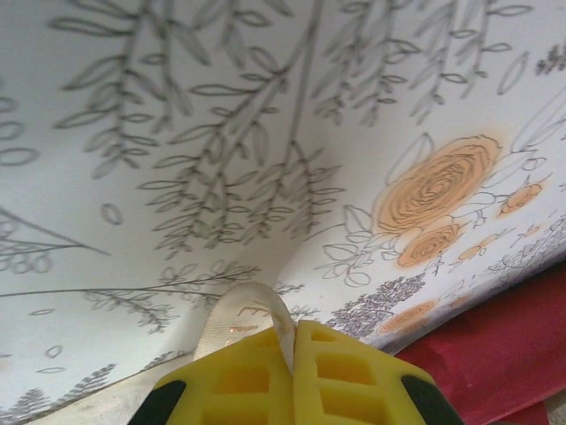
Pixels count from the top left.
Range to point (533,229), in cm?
17.5 cm
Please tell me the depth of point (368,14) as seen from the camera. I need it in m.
0.049 m
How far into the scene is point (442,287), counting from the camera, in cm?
19.6 cm
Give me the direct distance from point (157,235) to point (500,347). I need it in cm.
26.1 cm
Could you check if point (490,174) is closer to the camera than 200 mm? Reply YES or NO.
YES
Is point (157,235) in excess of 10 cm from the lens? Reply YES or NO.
NO
